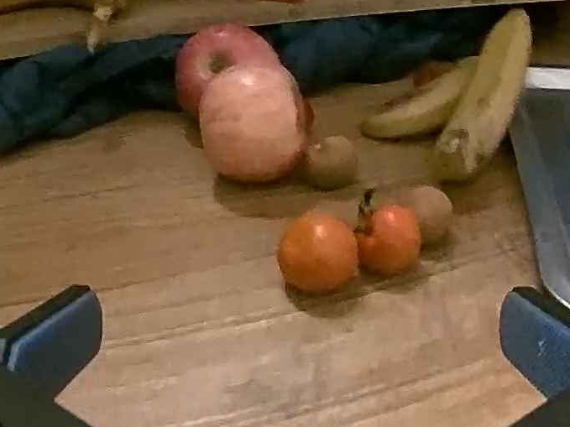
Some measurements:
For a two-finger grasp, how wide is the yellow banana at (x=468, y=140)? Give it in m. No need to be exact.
Maybe 0.03 m.
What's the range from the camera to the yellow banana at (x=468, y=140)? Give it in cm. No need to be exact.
Depth: 31 cm.
